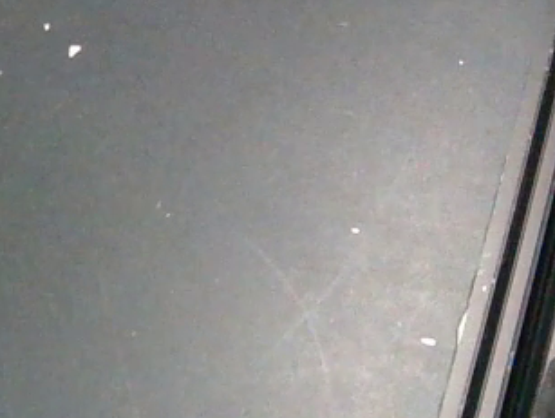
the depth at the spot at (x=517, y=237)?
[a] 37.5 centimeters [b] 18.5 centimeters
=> [a] 37.5 centimeters
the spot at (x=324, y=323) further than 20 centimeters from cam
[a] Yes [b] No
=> [a] Yes
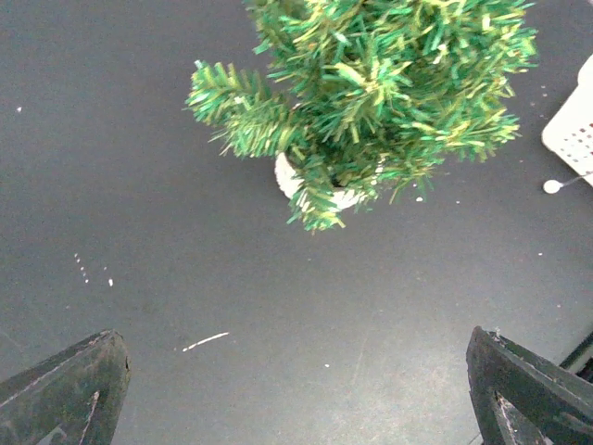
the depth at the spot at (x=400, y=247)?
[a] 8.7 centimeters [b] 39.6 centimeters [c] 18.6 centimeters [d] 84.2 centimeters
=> [b] 39.6 centimeters
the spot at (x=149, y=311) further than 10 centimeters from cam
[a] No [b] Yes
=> [b] Yes
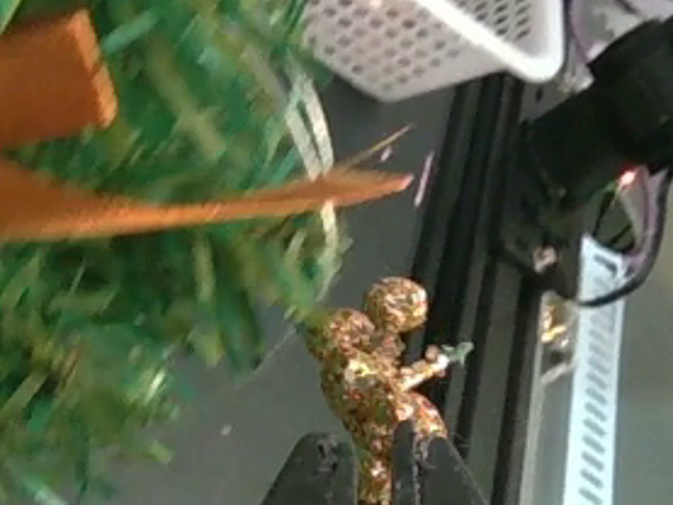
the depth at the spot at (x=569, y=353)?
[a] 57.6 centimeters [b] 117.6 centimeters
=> [a] 57.6 centimeters
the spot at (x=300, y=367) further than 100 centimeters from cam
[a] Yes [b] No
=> [b] No
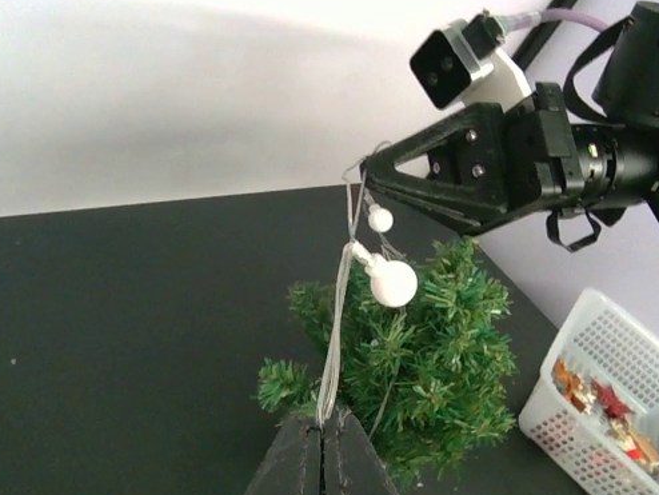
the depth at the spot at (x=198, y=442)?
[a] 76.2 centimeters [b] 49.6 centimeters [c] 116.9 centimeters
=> [b] 49.6 centimeters
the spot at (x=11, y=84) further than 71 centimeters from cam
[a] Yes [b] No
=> [b] No
